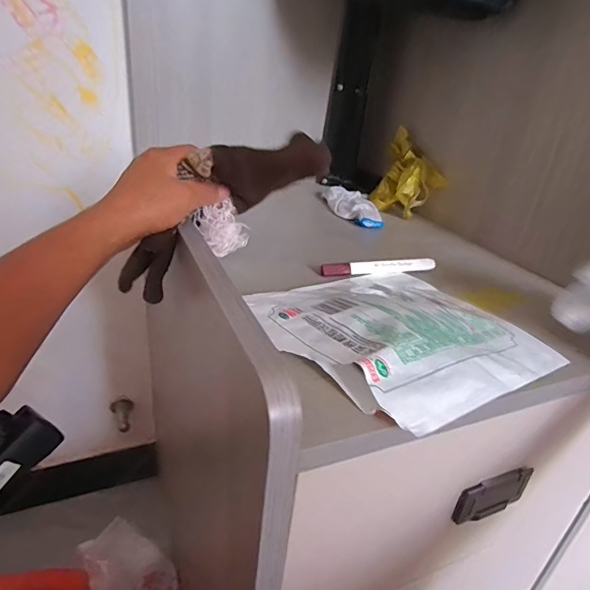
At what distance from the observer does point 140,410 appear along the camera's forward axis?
91.3 centimetres

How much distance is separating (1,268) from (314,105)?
56.5 centimetres

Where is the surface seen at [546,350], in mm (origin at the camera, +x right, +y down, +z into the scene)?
(197, 44, 336)

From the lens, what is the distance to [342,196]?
2.161ft

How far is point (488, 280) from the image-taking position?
0.485 meters

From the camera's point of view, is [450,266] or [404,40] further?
[404,40]

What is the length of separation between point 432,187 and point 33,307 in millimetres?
529

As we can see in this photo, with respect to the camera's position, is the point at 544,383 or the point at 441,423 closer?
the point at 441,423

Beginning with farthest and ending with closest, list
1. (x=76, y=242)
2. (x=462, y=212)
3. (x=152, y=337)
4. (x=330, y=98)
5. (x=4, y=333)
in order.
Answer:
(x=152, y=337) > (x=330, y=98) > (x=462, y=212) > (x=76, y=242) > (x=4, y=333)

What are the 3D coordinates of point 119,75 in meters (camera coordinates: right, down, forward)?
(-0.239, -0.299, 0.616)

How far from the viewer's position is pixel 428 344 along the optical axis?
0.294 meters

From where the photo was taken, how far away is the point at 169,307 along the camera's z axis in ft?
2.861

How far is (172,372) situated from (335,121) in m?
0.573

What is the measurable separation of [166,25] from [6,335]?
495mm

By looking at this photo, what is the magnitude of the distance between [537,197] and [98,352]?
74.0 centimetres

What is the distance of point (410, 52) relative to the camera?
2.087 ft

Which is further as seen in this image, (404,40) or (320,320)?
(404,40)

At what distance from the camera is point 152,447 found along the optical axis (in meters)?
0.956

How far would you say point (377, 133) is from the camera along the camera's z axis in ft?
2.306

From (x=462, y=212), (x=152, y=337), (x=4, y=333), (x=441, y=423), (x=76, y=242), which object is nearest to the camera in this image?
(x=441, y=423)

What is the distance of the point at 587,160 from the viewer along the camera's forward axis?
0.442 meters

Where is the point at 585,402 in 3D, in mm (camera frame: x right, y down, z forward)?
(235, 87, 345)

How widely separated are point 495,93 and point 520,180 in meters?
0.113
